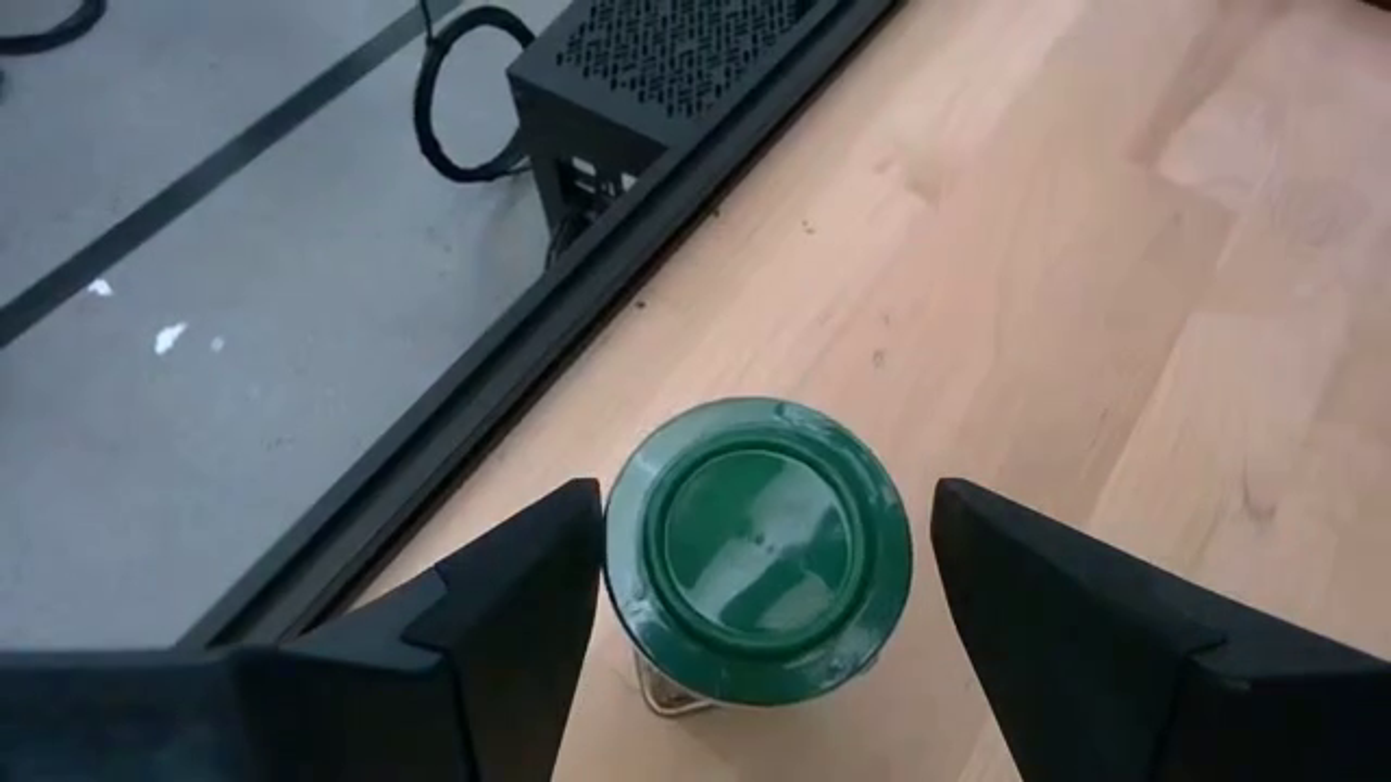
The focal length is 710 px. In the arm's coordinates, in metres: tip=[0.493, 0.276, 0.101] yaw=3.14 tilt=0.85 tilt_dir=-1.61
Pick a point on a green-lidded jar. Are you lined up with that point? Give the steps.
Green-lidded jar: pixel (753, 541)
Where the gripper would land if it went straight down: (766, 521)
Gap right in the picture ≈ -0.003 m
Gap up in the picture ≈ -0.007 m
Picture right, in the arm's axes = (cos(yaw), sin(yaw)) = (cos(3.14), sin(3.14)) = (-1.000, 0.002)
Picture up, in the arm's axes = (-sin(yaw), cos(yaw)) = (-0.002, -1.000)
Move = gap right · picture right + gap up · picture up = -0.003 · (-1.000, 0.002) + (-0.007) · (-0.002, -1.000) = (0.003, 0.007) m
Target = tip + move = (0.493, 0.276) + (0.003, 0.007) = (0.496, 0.283) m
Distance to move = √(0.003² + 0.007²) = 0.008 m
Lined up (within 0.02 m)? 0.008 < 0.02, so yes
